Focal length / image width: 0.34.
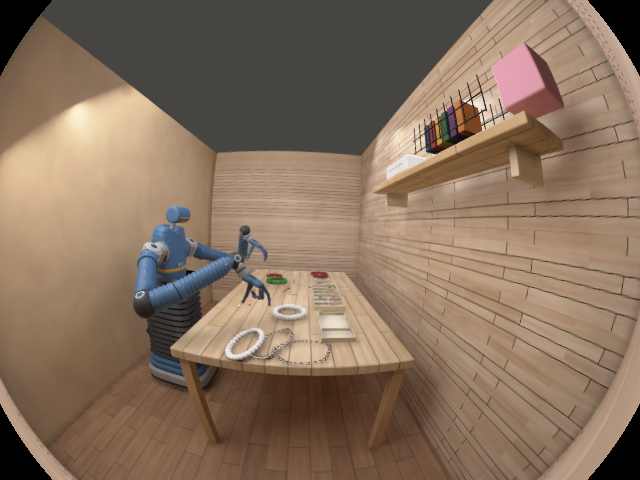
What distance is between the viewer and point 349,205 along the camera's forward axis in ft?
10.481

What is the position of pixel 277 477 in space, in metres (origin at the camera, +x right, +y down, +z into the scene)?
(-0.218, 1.221, 0.610)

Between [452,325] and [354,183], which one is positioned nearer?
[452,325]

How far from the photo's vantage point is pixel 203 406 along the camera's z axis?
743 mm

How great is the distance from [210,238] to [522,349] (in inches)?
144.44

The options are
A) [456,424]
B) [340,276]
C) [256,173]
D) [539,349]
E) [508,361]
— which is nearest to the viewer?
[539,349]

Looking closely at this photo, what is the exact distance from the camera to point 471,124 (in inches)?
22.01

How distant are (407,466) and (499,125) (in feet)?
5.121

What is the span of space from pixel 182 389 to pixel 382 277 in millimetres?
2100

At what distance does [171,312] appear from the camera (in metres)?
1.160

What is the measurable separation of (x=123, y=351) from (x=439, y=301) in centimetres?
241.8

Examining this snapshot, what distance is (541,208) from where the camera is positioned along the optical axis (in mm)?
458

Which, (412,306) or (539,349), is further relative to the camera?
(412,306)

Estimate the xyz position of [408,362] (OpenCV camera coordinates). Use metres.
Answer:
(0.367, 0.508, 0.747)

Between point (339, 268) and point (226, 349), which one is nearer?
point (226, 349)

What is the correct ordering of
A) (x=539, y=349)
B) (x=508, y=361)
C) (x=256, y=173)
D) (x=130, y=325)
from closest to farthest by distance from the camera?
(x=539, y=349) < (x=508, y=361) < (x=130, y=325) < (x=256, y=173)

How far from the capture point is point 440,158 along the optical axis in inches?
25.41

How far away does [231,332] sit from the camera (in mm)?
927

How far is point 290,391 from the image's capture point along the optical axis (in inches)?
54.42

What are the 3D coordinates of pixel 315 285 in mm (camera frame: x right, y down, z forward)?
(-38, 389, 1824)

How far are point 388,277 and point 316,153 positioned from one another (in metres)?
2.146

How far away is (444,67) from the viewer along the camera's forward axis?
881 millimetres

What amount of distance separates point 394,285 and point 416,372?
2.593 feet
